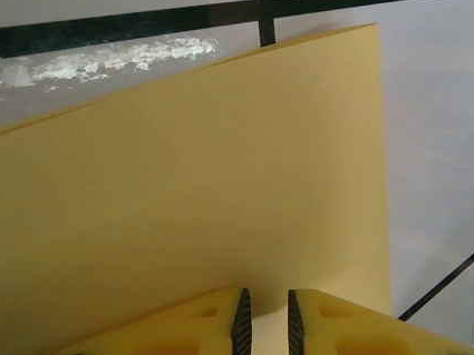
Distance between end-effector fingertips and the pale yellow paper at (61, 224)?
1) 0.131 m
2) 0.047 m
3) 0.079 m
=> 2
